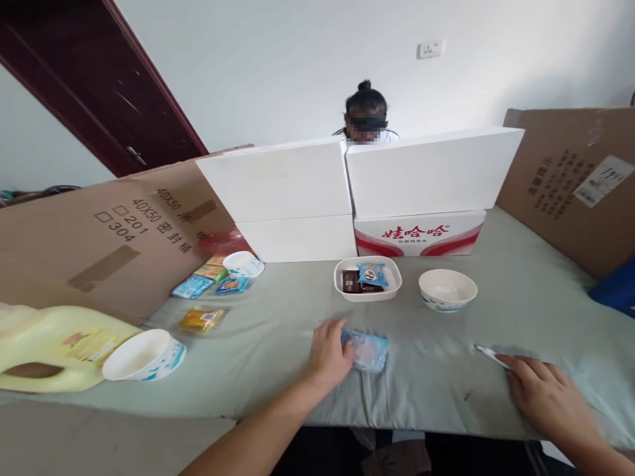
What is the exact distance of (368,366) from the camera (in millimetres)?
370

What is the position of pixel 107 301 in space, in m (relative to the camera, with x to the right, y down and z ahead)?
(-0.521, 0.210, 0.560)

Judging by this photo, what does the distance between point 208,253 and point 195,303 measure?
0.893ft

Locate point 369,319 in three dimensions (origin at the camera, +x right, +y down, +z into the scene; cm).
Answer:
(12.5, 25.4, 47.5)

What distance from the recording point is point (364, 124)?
0.921m

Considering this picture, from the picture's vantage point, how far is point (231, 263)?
2.214 ft

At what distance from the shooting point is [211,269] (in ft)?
2.449

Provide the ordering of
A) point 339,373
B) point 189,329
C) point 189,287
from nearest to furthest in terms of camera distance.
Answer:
1. point 339,373
2. point 189,329
3. point 189,287

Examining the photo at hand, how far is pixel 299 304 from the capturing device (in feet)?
1.811

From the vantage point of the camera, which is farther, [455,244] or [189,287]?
[189,287]

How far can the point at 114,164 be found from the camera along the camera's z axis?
1.850 m

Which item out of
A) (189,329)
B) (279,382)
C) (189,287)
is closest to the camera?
(279,382)

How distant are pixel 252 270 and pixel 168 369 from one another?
13.52 inches

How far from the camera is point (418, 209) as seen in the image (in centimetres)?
51.4

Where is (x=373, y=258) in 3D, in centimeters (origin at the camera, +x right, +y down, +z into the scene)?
(16.5, 8.1, 58.8)

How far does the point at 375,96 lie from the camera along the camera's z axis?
33.00 inches

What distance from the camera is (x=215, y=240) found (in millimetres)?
868

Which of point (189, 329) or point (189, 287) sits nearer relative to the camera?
point (189, 329)

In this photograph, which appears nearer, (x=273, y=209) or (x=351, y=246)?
(x=273, y=209)

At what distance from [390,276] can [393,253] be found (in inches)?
4.56

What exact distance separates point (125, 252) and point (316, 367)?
623 mm

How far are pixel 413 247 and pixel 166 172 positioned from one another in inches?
33.59

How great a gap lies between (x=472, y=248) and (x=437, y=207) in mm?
241
